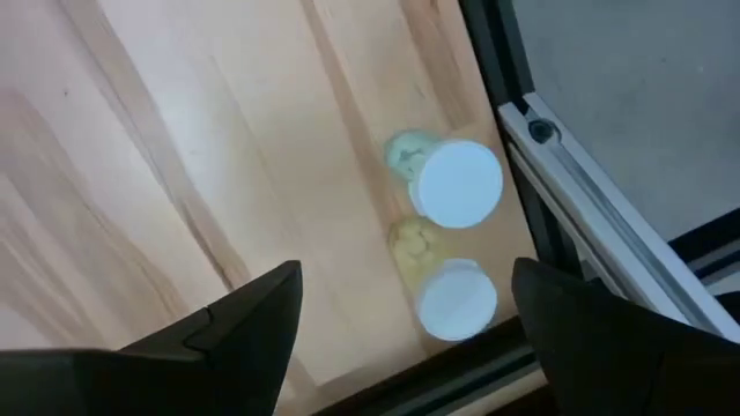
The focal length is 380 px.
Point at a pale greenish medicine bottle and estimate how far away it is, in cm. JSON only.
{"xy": [448, 168], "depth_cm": 10.3}
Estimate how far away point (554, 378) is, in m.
0.09
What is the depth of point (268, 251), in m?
0.17
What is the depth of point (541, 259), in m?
0.19
